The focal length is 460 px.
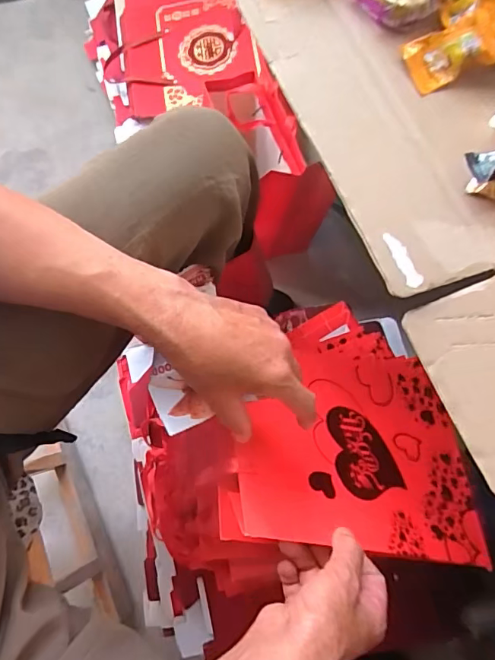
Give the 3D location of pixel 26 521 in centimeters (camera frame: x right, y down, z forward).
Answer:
(-20.3, 17.7, 39.3)

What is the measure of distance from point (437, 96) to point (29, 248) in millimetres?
342

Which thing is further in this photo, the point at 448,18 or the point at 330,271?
the point at 330,271

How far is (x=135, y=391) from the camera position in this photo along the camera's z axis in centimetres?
60.8

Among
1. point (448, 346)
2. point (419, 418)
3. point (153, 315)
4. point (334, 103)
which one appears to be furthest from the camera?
point (419, 418)

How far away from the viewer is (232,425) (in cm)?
36.2

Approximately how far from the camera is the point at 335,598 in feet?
1.08

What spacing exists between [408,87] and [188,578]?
0.56m

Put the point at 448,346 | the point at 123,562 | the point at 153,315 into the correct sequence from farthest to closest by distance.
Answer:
the point at 123,562, the point at 448,346, the point at 153,315

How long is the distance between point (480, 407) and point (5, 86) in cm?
103.5

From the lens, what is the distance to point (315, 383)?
0.49 meters

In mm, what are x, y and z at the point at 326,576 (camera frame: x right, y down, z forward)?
(50, 173, 342)

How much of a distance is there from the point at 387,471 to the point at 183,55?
0.82m

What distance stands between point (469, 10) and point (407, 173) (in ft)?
0.49

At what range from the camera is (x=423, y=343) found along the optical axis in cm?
36.3

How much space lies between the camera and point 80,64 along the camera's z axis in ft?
2.99

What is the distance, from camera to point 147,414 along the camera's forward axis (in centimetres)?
59.7

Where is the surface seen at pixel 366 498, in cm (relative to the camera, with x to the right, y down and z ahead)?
(9.9, 15.0, 44.1)

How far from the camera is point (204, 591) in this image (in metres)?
0.55

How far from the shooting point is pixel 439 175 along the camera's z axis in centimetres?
38.0

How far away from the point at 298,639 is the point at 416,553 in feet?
0.54

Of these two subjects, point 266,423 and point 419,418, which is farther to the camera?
point 419,418

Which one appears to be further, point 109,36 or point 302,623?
point 109,36
